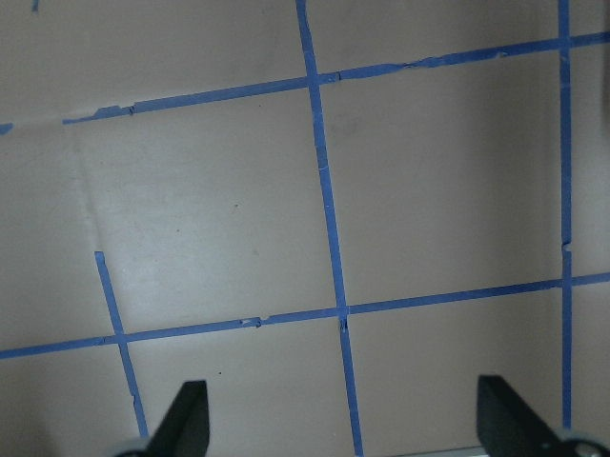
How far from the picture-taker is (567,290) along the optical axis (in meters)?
0.469

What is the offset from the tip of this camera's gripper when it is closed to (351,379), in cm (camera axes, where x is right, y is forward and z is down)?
(3.8, 33.8, 11.2)

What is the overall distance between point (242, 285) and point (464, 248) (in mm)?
236

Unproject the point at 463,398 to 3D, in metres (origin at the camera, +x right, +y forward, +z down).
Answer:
(0.178, 0.502, 0.193)

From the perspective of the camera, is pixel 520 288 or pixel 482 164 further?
pixel 520 288

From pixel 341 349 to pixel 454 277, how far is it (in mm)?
145

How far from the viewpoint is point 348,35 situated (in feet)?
1.360

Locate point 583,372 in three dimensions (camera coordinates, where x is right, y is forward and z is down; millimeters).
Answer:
(309, 492, 161)

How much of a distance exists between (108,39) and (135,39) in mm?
26

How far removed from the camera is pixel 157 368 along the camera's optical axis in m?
0.499

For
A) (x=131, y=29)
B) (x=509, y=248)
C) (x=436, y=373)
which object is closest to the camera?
(x=131, y=29)

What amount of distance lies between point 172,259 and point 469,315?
12.70 inches

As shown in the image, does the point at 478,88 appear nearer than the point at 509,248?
Yes

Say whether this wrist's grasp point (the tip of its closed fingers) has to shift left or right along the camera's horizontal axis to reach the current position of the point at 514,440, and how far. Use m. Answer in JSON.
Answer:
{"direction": "right", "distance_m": 0.044}

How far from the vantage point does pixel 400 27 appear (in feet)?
1.352

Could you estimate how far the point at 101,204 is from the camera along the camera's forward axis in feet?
1.495

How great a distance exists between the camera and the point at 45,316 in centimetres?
48.6

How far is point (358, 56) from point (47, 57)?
0.979ft

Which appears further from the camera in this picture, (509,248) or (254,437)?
(254,437)

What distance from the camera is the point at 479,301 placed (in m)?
0.474

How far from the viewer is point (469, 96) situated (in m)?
0.425

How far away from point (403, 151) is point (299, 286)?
0.576ft

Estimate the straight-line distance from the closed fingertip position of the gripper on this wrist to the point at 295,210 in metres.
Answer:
0.305

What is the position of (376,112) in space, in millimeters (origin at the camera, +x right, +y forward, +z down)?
(67, 430, -113)

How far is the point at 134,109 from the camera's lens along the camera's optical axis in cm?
43.3

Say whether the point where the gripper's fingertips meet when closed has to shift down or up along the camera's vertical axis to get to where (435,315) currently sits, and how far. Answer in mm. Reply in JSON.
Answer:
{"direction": "down", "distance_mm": 36}

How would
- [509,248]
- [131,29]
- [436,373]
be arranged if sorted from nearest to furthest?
[131,29], [509,248], [436,373]
